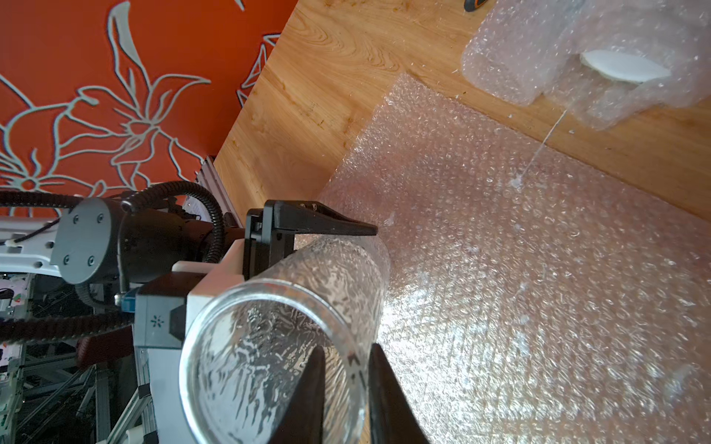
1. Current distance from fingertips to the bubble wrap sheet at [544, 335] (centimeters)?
About 22.1 cm
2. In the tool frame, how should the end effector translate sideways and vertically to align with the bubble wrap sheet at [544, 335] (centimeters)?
17.4 cm to the right; 10.0 cm down
